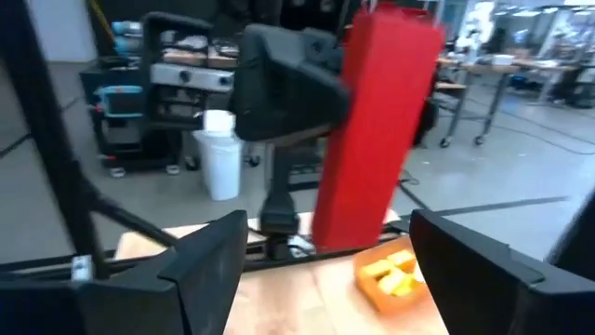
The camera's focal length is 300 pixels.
Relative to my fingers, the red block is on my right.
In the wrist camera image, the vertical offset of the red block from the gripper's pointing line is 6.0 cm up.
Only counting the approach direction, the red block is forward of the fingertip plane by 0.6 cm.
